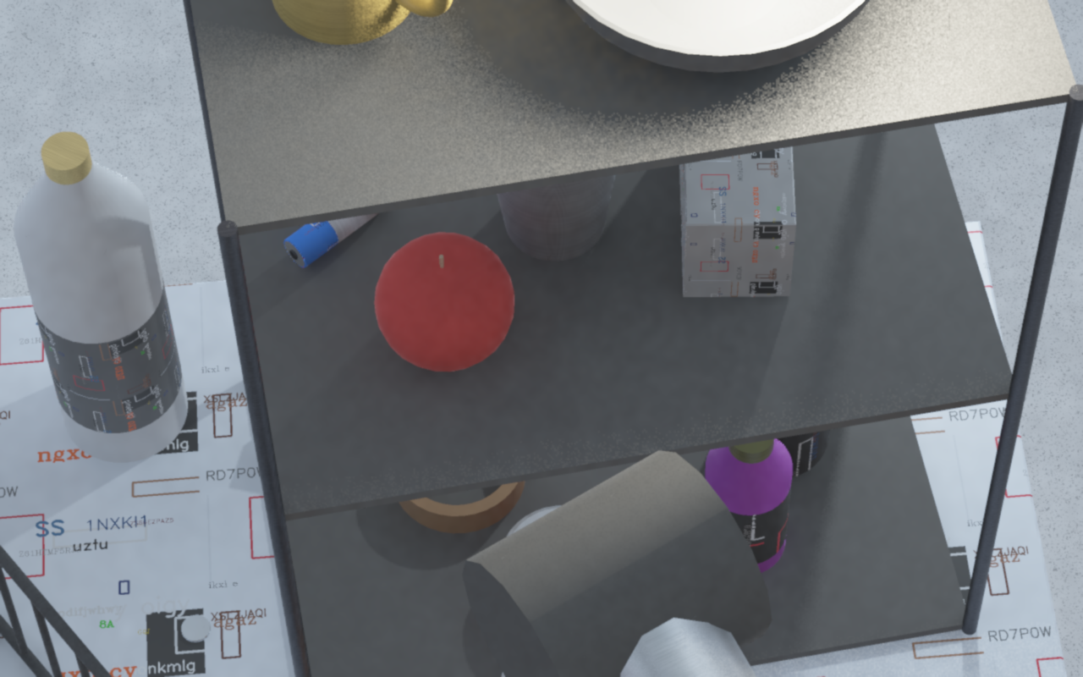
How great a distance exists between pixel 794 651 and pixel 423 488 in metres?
0.38

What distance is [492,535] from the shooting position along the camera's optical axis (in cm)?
224.0

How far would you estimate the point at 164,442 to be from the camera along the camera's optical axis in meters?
2.28

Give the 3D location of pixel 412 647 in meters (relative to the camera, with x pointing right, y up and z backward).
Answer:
(-0.087, -0.208, -2.194)

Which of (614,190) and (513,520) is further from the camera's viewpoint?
(513,520)

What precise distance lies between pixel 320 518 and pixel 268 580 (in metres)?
0.06

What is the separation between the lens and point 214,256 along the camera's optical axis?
325.0cm

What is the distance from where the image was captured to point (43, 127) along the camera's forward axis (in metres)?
3.34

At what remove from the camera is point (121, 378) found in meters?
2.19

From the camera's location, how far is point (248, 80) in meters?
1.71

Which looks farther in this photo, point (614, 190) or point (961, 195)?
point (961, 195)

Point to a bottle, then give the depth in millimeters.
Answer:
(101, 305), 2117 millimeters

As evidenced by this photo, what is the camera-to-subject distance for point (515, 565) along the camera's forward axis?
150.4 centimetres

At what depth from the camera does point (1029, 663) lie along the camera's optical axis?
219.0 centimetres

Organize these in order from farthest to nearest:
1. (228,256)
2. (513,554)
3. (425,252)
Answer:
(425,252) → (228,256) → (513,554)

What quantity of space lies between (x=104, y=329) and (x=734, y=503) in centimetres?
42.9

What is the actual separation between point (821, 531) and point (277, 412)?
462 mm

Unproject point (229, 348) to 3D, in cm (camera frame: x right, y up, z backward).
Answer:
(-22.3, -0.7, -233.4)
